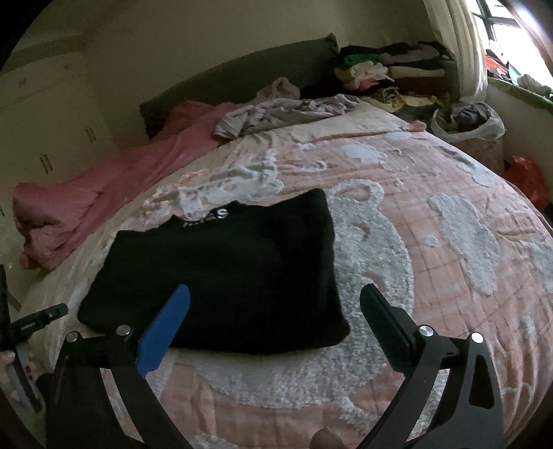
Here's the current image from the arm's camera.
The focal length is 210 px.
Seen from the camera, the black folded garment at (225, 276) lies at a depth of 22 centimeters.
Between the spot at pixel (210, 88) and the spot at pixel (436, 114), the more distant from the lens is the spot at pixel (210, 88).
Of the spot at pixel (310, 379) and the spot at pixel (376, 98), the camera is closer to the spot at pixel (310, 379).
